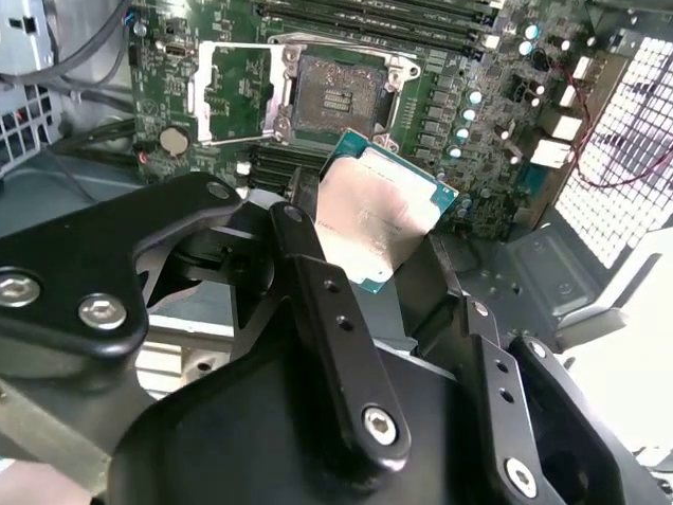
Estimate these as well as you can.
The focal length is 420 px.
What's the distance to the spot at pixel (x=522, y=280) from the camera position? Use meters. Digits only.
0.277
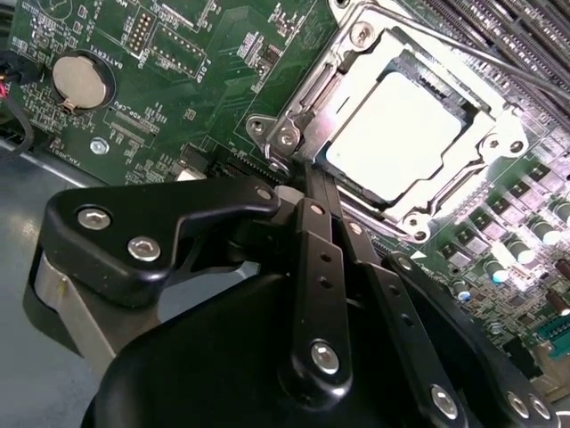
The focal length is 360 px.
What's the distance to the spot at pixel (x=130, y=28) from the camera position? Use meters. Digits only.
0.130
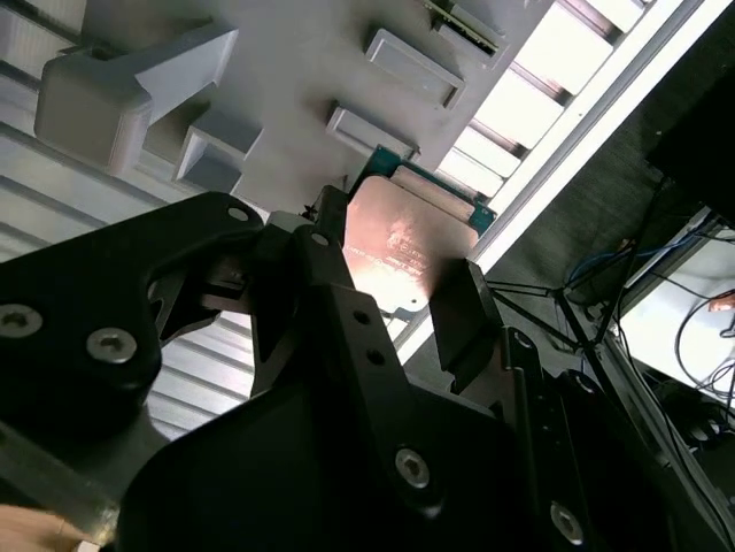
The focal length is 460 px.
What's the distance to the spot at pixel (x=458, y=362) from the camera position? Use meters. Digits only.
0.130
